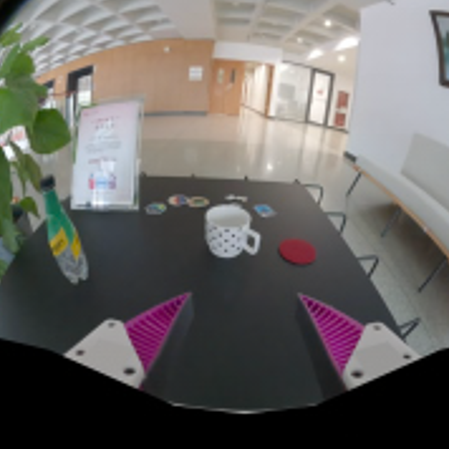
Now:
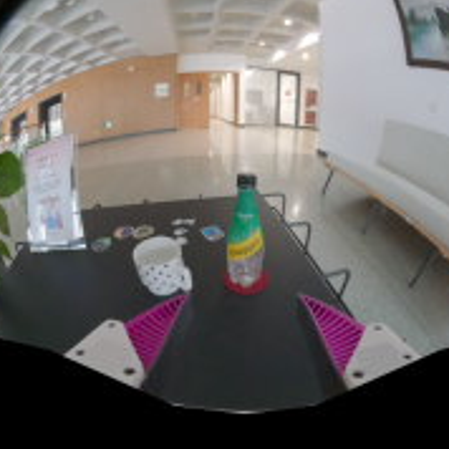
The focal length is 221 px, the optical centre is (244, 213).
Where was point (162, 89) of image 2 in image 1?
[196, 72]
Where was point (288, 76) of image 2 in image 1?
[322, 76]
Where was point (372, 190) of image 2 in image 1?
[395, 197]
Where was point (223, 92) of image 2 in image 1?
[255, 82]
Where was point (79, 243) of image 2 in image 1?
[133, 205]
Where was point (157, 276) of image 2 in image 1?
[229, 238]
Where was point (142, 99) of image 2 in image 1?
[175, 80]
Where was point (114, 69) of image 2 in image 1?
[149, 47]
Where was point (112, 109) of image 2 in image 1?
[143, 86]
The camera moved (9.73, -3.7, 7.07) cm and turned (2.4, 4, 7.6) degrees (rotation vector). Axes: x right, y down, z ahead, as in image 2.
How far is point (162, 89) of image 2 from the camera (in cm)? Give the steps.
Match in image 1: (196, 72)
Lens distortion: too large to triangulate
Estimated depth: about 614.1 cm
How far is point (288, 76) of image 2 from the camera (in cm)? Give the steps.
Match in image 1: (322, 76)
Lens distortion: too large to triangulate
Estimated depth: about 694.9 cm
